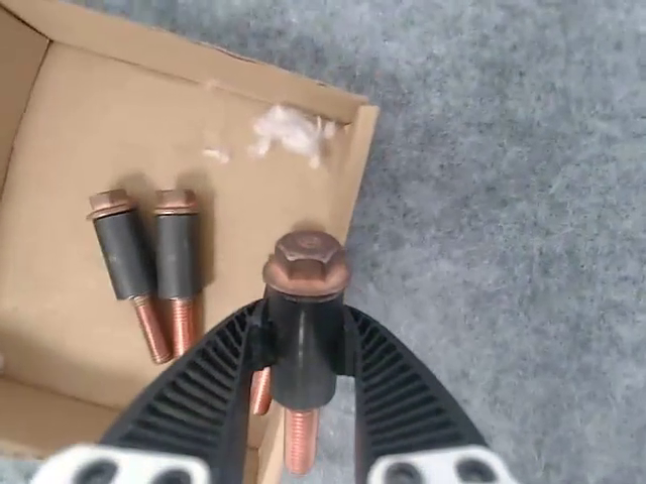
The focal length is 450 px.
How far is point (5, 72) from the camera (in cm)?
17.8
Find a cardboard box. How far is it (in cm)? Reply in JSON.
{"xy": [113, 101], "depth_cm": 19.8}
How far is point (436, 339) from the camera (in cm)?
19.5
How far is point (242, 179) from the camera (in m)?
0.195
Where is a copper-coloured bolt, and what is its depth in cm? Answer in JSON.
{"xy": [122, 239], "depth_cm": 18.1}
